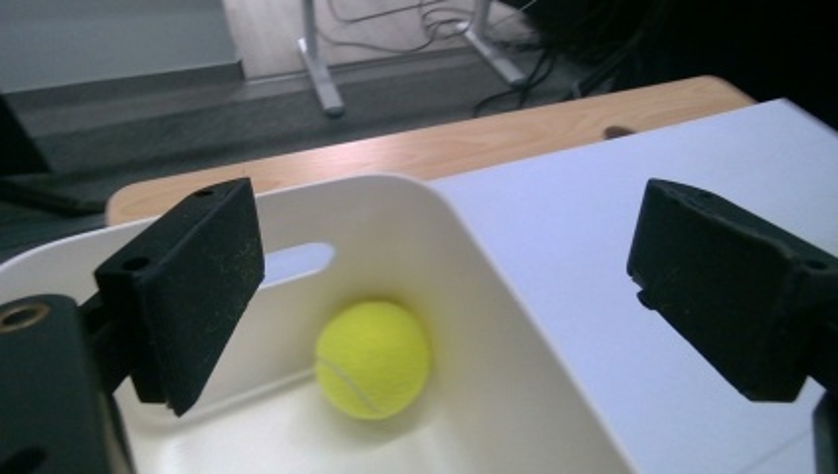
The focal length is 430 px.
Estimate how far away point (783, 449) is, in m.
0.279
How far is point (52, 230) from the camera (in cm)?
115.0
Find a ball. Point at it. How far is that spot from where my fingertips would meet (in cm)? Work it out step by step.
Where the fingertips would meet: at (437, 218), depth: about 10.8 cm
Ball: at (372, 360), depth: about 23.4 cm
Ahead = object depth - fingertip depth = 23.4 - 10.8 = 12.6 cm
Right of the fingertips: about -3.0 cm
Down from the fingertips: about 7.2 cm
Distance = sqrt(ahead^2 + right^2 + down^2) = sqrt(12.6^2 + (-3.0)^2 + 7.2^2) = 14.8 cm
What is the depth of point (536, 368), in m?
0.157
